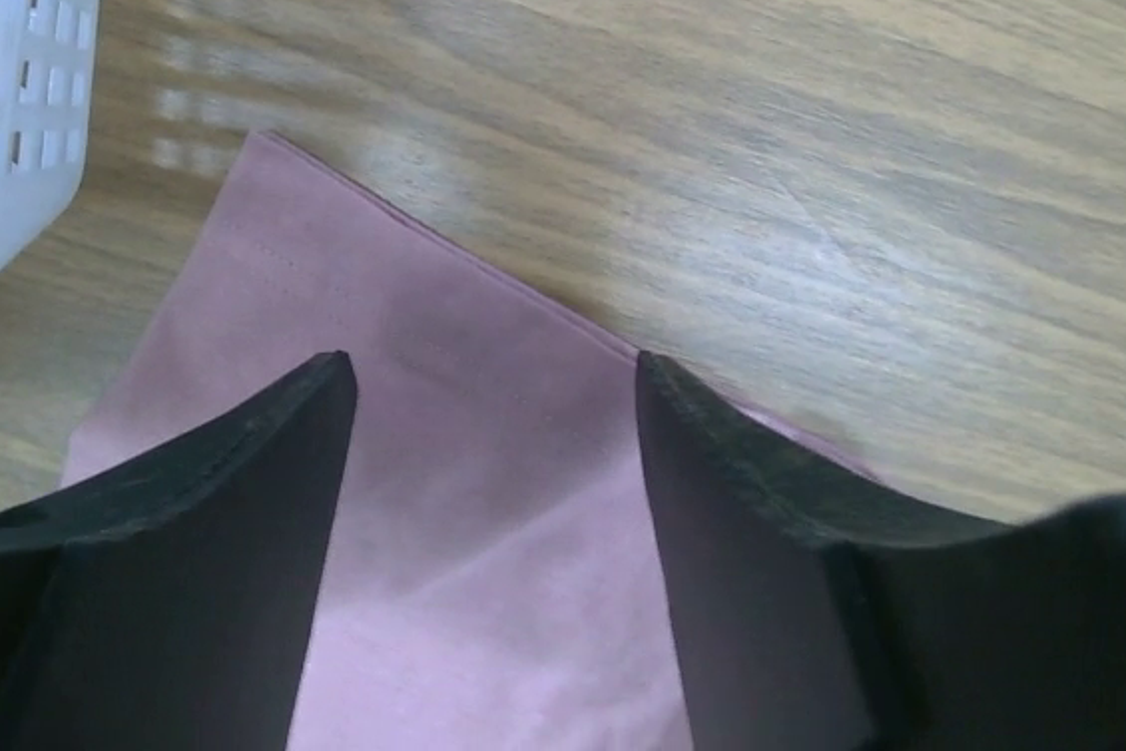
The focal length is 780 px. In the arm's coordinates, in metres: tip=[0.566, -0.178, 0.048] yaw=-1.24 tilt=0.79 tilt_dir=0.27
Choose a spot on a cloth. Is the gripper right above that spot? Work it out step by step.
Cloth: pixel (493, 616)
Where the gripper would land: (491, 349)
Offset right in the image ≈ -0.001 m
Offset up in the image ≈ -0.064 m
Image right, in the arm's axes = (cos(yaw), sin(yaw)) = (cos(-1.24), sin(-1.24)) = (0.325, -0.946)
Image up, in the arm's axes = (-sin(yaw), cos(yaw)) = (0.946, 0.325)
Move = offset right × image right + offset up × image up = -0.001 × (0.325, -0.946) + (-0.064) × (0.946, 0.325) = (-0.061, -0.020) m
Goal = tip + move = (0.566, -0.178) + (-0.061, -0.020) = (0.505, -0.198) m
Length of the move = √((-0.061)² + (-0.020)²) = 0.064 m
Lined up (within 0.02 m)? 0.064 ≥ 0.02, so no
